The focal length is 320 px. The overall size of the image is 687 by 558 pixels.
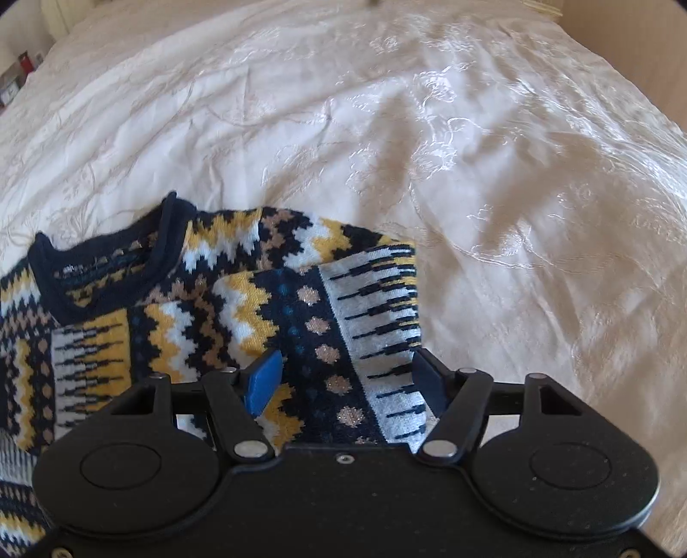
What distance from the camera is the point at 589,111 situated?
11.61 inches

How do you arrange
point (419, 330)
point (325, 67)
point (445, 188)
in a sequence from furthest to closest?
point (325, 67), point (445, 188), point (419, 330)

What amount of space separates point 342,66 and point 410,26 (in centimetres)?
21.1

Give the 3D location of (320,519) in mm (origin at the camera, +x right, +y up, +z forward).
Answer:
(-4, -37, 40)

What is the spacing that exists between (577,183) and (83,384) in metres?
0.390

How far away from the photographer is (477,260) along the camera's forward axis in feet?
0.620

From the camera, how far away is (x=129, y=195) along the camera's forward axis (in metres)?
0.236

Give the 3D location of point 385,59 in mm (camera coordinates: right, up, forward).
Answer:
(47, 273, 322)

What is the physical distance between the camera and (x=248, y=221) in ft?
0.651

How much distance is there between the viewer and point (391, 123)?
0.836ft

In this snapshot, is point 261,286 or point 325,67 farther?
point 325,67

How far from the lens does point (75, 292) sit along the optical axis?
0.610 ft

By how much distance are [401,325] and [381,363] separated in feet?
0.074

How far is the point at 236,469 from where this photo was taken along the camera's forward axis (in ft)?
0.162

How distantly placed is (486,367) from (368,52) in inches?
15.50

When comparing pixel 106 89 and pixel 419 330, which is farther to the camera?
pixel 106 89

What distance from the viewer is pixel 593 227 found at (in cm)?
17.6

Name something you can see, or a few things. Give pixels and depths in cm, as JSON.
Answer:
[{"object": "navy neckline", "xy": [107, 266], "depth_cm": 19.4}, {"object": "folded-in sleeve", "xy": [301, 301], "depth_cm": 17.4}]
